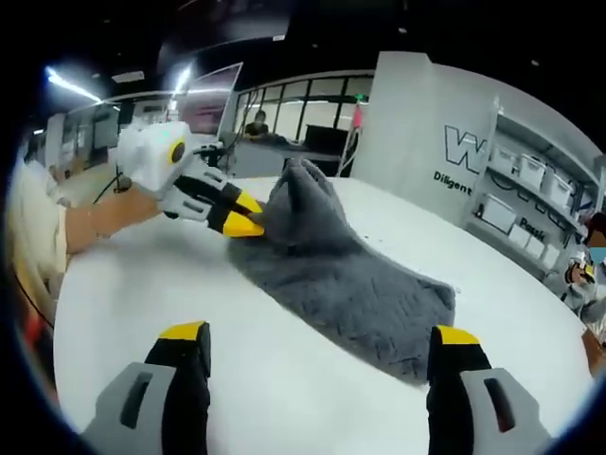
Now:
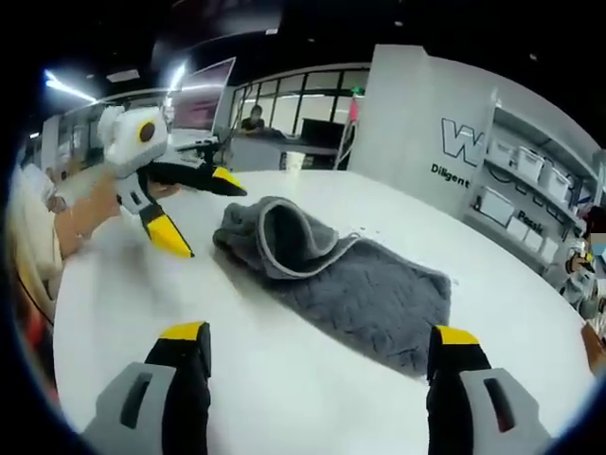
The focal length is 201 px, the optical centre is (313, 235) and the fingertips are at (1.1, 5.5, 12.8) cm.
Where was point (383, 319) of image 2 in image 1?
[386, 328]
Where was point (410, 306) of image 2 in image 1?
[414, 316]
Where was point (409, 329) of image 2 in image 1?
[412, 338]
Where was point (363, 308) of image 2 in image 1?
[367, 316]
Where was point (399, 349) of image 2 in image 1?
[401, 357]
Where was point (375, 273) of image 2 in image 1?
[381, 282]
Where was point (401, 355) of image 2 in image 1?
[404, 363]
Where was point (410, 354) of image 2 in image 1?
[412, 363]
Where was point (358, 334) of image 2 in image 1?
[362, 341]
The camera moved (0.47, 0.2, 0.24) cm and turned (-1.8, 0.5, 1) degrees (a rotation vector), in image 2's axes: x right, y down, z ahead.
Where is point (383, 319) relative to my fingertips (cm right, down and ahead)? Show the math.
Match in image 1: (386, 328)
Lens distortion: too large to triangulate
Depth by eye ≈ 18.8 cm
Right of the camera ≈ 7.3 cm
Down from the camera ≈ 8.8 cm
Offset = (right, down, depth) − fingertips = (7.3, 8.8, 18.8) − (1.1, 5.5, 12.8) = (6.2, 3.3, 6.0) cm
Would the fingertips close on that exact spot? no
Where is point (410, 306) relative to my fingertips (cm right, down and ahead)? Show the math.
Match in image 1: (414, 316)
Lens distortion: too large to triangulate
Depth by eye ≈ 20.8 cm
Right of the camera ≈ 11.5 cm
Down from the camera ≈ 8.4 cm
Offset = (right, down, depth) − fingertips = (11.5, 8.4, 20.8) − (1.1, 5.5, 12.8) = (10.4, 2.9, 8.0) cm
Would the fingertips close on that exact spot? no
